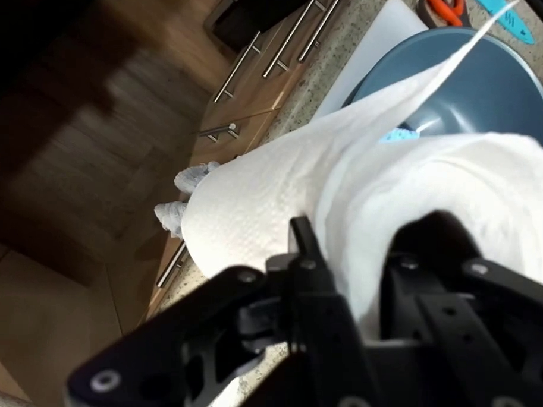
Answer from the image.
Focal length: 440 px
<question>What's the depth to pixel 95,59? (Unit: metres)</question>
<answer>About 1.184 m</answer>
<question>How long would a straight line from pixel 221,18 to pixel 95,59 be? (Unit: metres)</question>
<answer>About 0.366 m</answer>
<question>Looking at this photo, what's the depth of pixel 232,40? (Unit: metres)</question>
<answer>About 1.260 m</answer>
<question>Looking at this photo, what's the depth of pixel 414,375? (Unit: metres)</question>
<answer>About 0.090 m</answer>
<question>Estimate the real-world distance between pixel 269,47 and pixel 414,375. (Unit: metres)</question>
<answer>About 0.900 m</answer>
